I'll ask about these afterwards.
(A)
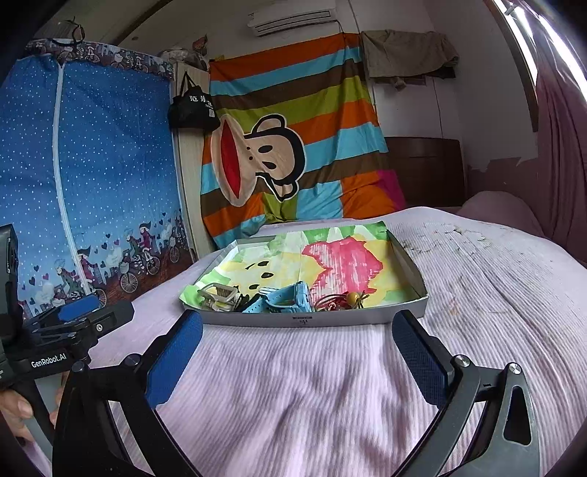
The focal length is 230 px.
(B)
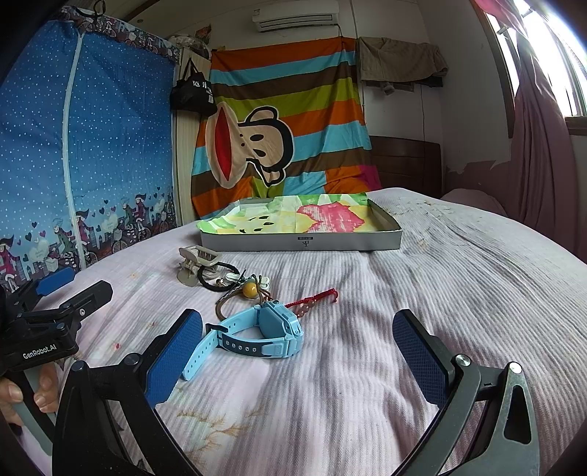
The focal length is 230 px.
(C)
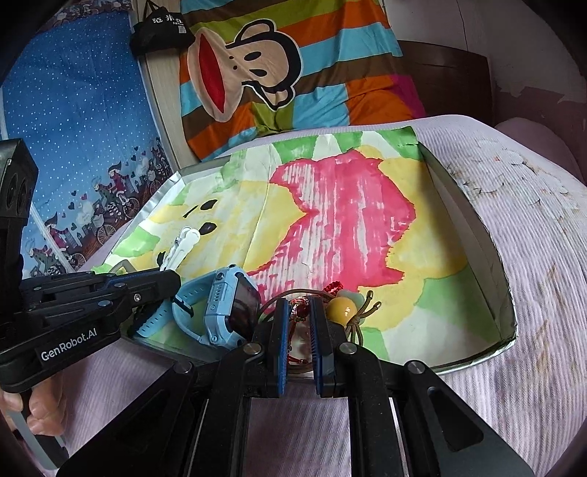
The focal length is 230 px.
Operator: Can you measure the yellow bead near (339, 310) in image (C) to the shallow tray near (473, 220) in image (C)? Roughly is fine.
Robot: Approx. 13 cm.
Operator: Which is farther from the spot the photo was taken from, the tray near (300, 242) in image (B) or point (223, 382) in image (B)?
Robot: The tray near (300, 242) in image (B).
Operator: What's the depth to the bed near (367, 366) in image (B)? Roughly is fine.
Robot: Approx. 16 cm.
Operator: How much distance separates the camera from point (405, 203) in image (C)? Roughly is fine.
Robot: Approx. 19 cm.
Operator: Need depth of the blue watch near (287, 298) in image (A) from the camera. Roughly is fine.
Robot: Approx. 32 cm.
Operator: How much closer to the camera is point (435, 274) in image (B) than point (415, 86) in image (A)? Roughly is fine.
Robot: 99 cm.
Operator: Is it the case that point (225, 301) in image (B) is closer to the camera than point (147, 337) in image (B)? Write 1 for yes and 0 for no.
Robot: 0
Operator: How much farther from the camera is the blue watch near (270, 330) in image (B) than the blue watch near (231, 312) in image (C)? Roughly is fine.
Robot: 8 cm.
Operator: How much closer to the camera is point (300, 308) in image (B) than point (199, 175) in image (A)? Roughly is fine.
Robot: 118 cm.
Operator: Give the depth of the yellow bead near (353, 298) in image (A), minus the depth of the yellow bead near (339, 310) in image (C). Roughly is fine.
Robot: 18 cm.
